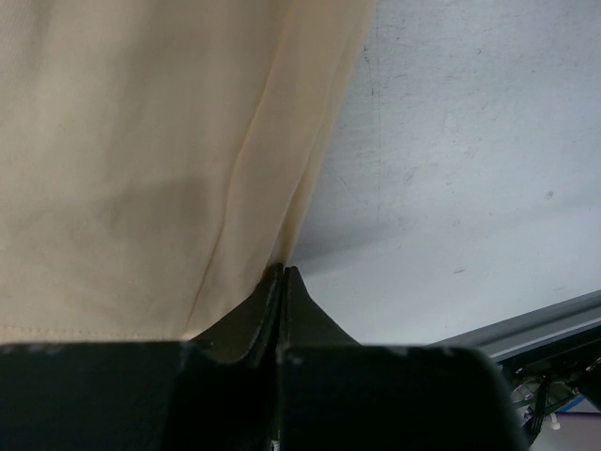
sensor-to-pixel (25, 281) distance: 12.2 centimeters
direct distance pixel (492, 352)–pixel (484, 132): 16.9 centimeters
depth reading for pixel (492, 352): 24.8 centimeters
